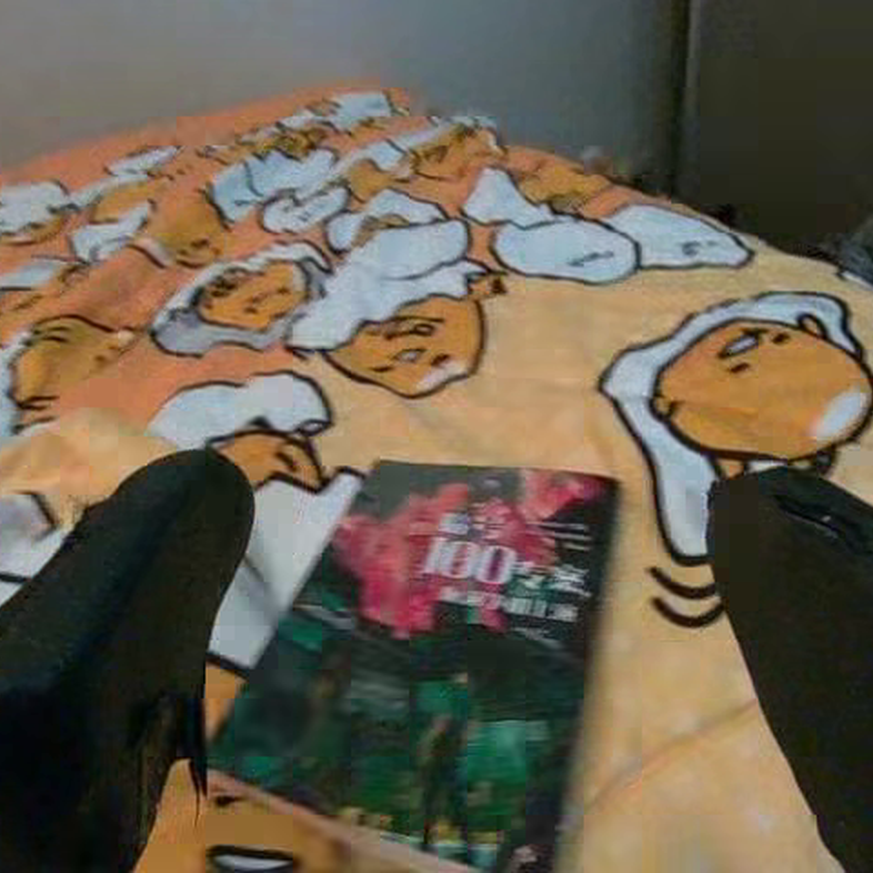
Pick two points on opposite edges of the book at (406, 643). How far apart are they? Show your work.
Real size ≈ 13.1 cm
Edges: (285, 616), (585, 684)
Size in pixels = √((585 − 285)² + (684 − 616)²) = 308 px
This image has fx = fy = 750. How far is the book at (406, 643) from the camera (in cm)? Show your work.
Depth = focal length × real size ÷ size in pixels = 750 × 13.1 ÷ 308 = 31.9 cm
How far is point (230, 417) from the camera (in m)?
0.487
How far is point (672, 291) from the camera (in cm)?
51.6
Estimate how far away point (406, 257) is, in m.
0.641
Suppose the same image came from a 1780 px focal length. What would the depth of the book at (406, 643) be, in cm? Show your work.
Depth = focal length × real size ÷ size in pixels = 1780 × 13.1 ÷ 308 = 75.7 cm
